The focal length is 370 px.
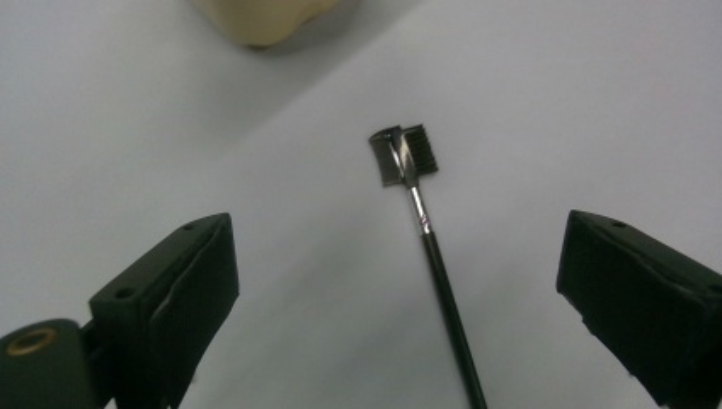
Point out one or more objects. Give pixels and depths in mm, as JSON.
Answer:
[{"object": "handle", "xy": [443, 290], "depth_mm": 155}]

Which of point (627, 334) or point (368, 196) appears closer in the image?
point (627, 334)

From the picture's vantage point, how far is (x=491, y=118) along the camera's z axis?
17.3 centimetres

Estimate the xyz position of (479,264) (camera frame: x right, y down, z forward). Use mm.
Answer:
(51, 26, 159)

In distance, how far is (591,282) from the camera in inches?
3.32

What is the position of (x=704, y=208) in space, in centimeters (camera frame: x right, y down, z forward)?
(15.9, 0.2, 17.0)

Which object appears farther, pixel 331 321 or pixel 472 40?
pixel 472 40

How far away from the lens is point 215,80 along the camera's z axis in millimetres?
169

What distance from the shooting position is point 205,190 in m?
0.16

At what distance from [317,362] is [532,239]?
0.10m

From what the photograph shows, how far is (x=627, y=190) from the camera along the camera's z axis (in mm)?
170

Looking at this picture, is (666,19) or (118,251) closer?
(118,251)

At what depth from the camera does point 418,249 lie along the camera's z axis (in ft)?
0.52

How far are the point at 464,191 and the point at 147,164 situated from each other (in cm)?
13.9

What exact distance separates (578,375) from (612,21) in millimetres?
173

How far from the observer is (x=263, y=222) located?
0.16 metres

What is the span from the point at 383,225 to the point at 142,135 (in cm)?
11.3

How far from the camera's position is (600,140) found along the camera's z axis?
0.570 ft
